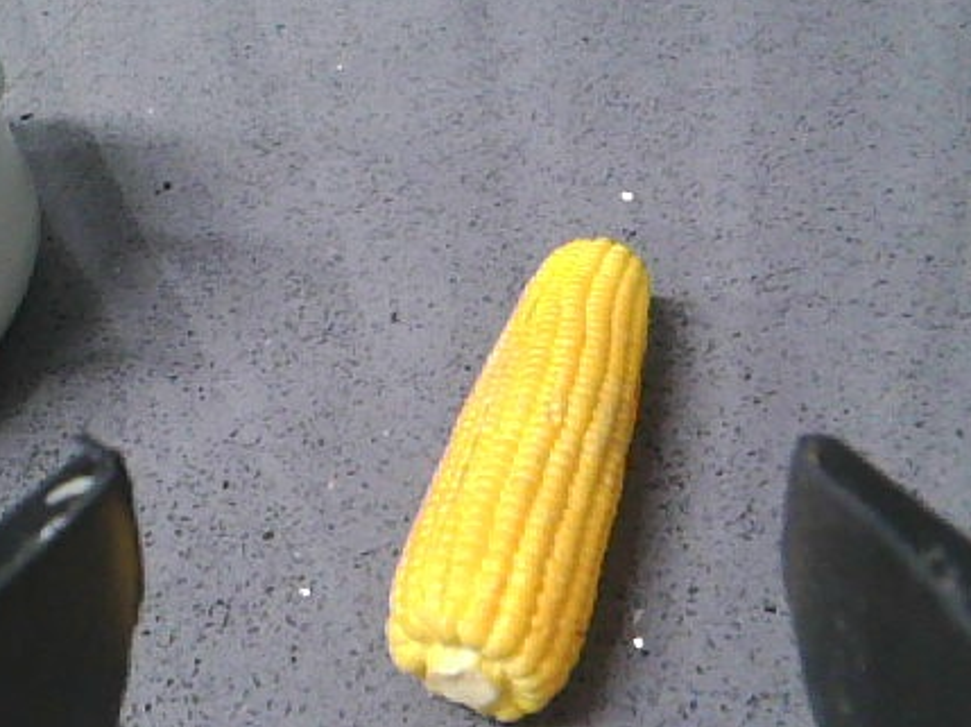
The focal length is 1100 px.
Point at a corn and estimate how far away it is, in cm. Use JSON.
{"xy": [494, 592], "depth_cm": 26.7}
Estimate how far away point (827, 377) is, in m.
0.358
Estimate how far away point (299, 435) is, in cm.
37.2
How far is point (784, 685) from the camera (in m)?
0.284
